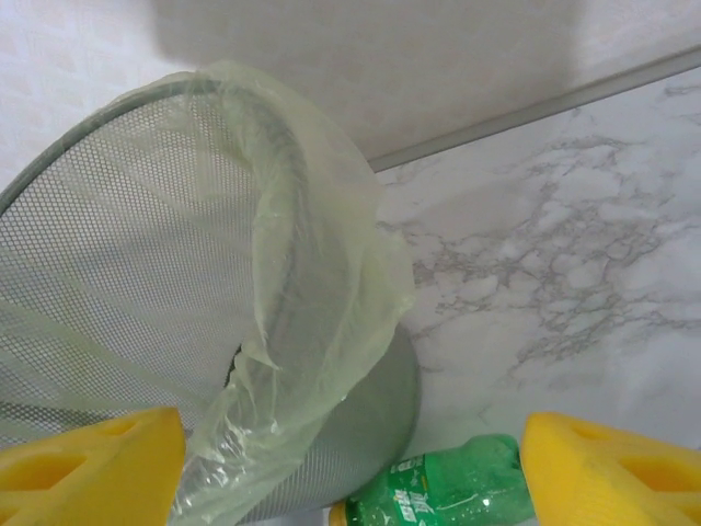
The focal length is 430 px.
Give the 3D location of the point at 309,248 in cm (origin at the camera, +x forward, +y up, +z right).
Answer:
(16.1, 0.7, -1.5)

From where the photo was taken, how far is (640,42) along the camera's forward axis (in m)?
0.452

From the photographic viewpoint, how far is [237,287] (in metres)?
0.439

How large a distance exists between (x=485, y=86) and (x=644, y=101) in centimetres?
16.1

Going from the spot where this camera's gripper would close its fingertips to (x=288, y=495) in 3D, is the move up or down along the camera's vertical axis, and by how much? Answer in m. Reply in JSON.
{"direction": "down", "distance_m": 0.094}

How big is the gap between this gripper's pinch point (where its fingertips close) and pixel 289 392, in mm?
54

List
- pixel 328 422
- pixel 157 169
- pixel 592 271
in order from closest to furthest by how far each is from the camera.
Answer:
pixel 328 422, pixel 157 169, pixel 592 271

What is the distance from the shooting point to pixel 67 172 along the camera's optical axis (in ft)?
0.969

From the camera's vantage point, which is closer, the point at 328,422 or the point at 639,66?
the point at 328,422

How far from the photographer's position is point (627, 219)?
397mm

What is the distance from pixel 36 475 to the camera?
71 millimetres

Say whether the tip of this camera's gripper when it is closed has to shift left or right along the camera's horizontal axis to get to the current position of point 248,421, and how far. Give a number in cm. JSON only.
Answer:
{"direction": "left", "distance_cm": 3.3}

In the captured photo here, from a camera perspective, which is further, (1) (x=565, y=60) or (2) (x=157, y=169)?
(1) (x=565, y=60)

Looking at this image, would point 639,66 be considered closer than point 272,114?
No

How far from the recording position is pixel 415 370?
1.297 feet

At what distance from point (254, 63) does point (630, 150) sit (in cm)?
39.0

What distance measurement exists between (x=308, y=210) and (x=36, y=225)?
0.791 ft

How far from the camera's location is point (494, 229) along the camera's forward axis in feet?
1.464

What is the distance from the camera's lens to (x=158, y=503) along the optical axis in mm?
83

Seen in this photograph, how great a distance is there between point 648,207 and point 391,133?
0.956 feet

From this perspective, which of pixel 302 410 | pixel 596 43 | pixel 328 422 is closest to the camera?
pixel 302 410

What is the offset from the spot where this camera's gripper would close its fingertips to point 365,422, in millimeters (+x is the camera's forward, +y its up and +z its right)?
(190, -66, 9)

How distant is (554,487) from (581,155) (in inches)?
17.49

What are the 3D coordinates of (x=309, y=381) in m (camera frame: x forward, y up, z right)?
(0.149, -0.040, -0.014)

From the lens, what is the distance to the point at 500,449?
31.1 centimetres

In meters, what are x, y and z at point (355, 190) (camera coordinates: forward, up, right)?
(0.188, 0.033, 0.002)

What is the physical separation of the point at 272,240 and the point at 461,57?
39.0cm
